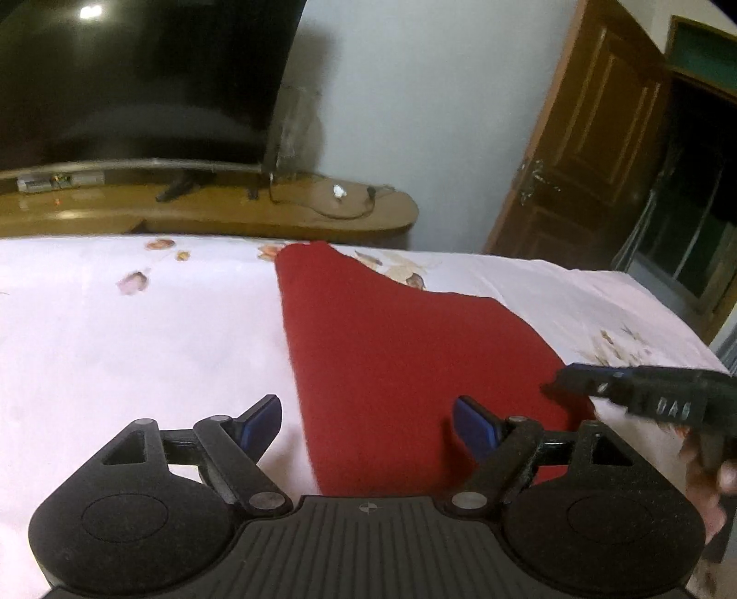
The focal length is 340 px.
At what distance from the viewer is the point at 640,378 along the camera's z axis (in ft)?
0.671

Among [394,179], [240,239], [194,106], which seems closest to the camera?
[240,239]

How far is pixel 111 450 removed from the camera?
2.71 inches

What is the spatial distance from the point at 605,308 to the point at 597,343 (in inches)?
7.70

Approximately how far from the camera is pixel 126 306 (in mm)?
242

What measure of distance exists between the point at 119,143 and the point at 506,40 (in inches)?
51.16

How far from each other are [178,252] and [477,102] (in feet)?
3.907

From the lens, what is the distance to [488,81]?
3.293 feet

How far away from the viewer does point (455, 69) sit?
950 millimetres

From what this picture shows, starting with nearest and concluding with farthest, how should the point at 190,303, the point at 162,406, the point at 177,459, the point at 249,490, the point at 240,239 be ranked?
the point at 249,490 → the point at 177,459 → the point at 162,406 → the point at 190,303 → the point at 240,239

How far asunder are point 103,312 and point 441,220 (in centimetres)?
129.7

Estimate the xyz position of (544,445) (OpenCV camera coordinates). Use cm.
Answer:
(5.2, 3.8, 8.9)

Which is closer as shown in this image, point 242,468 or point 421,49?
point 242,468

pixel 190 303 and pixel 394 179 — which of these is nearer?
pixel 190 303

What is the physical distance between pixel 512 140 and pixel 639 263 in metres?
2.450

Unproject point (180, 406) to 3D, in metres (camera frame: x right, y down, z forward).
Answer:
(-0.120, 0.056, 0.191)

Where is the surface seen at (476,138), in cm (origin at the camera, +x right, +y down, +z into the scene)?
(40.5, -69.1, 115.2)

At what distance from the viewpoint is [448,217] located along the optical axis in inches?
53.07

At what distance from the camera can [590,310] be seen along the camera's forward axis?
54.4 cm

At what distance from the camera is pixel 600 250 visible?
1.573 meters

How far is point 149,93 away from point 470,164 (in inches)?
44.38

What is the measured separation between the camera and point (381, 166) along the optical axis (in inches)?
44.19

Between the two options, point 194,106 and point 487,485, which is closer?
point 487,485
